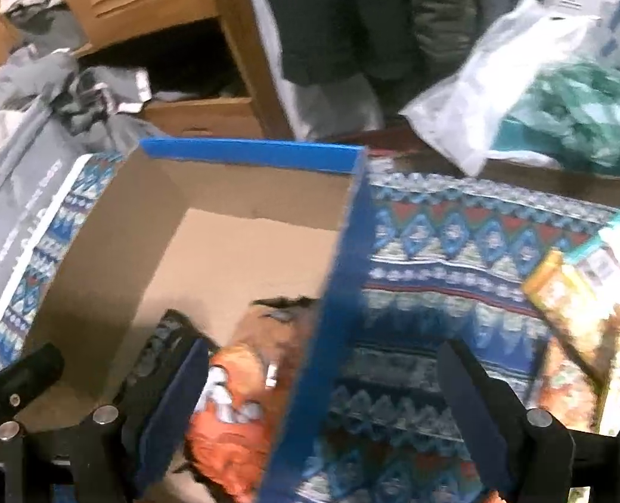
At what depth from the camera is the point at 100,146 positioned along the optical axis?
2.526 feet

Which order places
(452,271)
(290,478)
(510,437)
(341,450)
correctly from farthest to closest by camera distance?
(452,271)
(341,450)
(290,478)
(510,437)

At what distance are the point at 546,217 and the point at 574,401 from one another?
17.0 centimetres

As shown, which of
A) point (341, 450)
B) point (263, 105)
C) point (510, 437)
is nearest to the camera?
point (510, 437)

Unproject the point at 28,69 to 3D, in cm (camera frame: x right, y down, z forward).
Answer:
(-65.6, -41.6, 58.4)

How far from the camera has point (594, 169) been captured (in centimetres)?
36.2

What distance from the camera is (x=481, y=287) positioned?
0.27 meters

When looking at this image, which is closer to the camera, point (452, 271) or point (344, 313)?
point (344, 313)

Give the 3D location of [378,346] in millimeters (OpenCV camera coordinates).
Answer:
(53, 75, 279)

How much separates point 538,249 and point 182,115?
2.779 feet

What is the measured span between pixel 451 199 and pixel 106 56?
986mm

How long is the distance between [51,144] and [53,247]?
0.19 m

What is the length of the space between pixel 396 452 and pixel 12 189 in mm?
618

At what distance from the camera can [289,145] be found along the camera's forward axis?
10.21 inches

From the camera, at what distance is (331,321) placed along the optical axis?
0.22m

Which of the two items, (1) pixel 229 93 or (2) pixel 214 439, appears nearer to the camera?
(2) pixel 214 439

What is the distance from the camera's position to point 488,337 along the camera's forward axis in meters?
0.25

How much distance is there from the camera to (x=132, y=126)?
2.784 ft

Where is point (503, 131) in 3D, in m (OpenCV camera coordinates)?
(0.227, -0.141, 0.375)

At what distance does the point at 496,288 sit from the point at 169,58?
103.8cm

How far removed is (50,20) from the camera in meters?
0.67

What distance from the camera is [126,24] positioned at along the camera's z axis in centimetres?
60.8

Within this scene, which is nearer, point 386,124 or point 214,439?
point 214,439
